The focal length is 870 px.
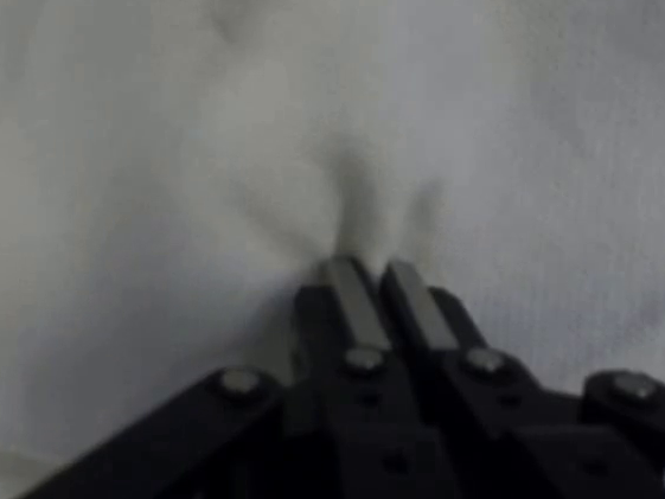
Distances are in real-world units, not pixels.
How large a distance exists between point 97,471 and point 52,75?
0.092 metres

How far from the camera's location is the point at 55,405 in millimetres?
178

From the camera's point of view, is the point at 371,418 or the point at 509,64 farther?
the point at 509,64

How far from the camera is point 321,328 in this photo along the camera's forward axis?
0.151 metres

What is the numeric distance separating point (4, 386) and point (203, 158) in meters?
0.066

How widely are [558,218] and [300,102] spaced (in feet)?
0.181

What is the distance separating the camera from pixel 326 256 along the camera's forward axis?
169mm

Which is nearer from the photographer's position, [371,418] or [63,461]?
[371,418]

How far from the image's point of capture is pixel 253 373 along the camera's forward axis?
123mm

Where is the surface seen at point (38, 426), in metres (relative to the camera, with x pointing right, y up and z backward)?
(-0.063, -0.038, -0.180)

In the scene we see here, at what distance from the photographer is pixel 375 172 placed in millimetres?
167

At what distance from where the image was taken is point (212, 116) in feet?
0.534

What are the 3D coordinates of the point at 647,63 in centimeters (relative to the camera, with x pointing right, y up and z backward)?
(5.9, 3.5, -17.3)

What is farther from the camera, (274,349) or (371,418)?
(274,349)

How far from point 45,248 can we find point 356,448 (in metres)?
0.093

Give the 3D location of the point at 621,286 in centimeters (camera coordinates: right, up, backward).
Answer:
(5.5, -0.7, -17.8)

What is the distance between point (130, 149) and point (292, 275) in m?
0.040

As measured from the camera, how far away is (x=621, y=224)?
17.6 centimetres

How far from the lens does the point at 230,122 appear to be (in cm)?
16.3

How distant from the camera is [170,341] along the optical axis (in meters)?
0.172
